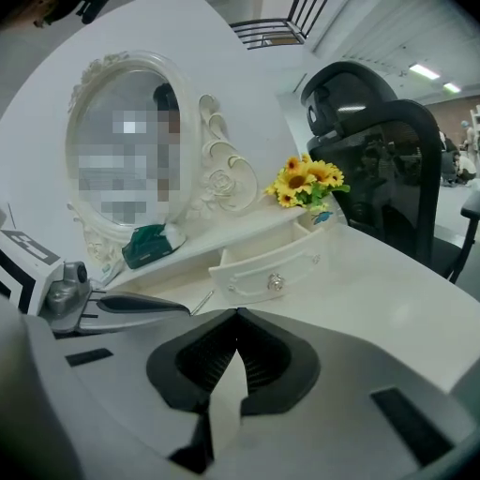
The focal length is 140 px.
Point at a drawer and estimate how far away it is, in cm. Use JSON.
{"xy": [285, 261], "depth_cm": 17.6}
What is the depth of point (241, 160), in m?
0.317
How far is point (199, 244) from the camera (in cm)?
29.9
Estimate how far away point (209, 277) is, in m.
0.333
